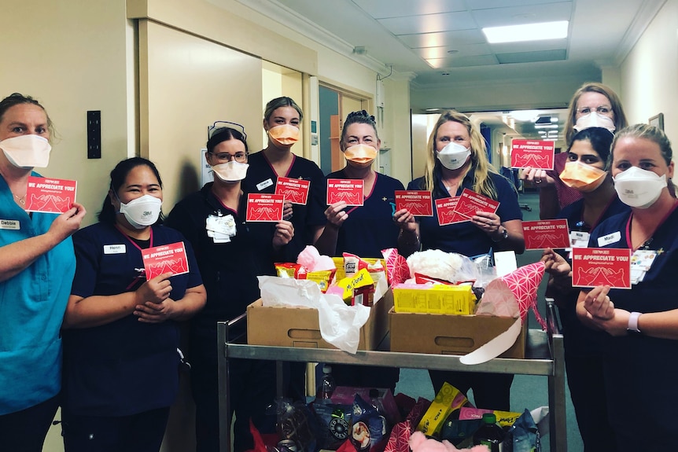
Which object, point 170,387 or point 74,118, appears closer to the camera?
point 170,387

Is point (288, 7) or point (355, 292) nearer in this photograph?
point (355, 292)

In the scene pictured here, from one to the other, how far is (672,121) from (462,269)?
117 inches

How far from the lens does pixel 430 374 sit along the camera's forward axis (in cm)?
228

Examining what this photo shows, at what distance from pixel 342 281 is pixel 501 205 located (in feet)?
2.91

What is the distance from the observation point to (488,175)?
2289 mm

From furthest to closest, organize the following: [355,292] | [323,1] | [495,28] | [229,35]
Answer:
[495,28]
[323,1]
[229,35]
[355,292]

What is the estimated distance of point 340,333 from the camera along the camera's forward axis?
155 cm

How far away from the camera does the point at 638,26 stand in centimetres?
474

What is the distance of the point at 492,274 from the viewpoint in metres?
1.74

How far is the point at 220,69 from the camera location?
9.58ft

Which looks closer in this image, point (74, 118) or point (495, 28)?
point (74, 118)

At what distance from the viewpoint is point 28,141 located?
5.51 ft

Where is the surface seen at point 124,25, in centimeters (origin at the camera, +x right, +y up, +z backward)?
(-88, 82, -237)

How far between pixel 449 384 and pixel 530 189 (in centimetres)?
105

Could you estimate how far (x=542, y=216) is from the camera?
90.0 inches

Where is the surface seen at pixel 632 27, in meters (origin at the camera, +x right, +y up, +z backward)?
(2.44, 1.65, -4.81)

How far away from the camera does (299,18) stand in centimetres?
420

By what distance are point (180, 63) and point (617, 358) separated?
2123 mm

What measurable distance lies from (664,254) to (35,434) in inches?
74.0

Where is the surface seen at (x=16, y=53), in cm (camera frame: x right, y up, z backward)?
(-135, 72, -243)

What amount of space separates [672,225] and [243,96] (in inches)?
87.1

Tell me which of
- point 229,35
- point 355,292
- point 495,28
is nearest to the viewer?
point 355,292
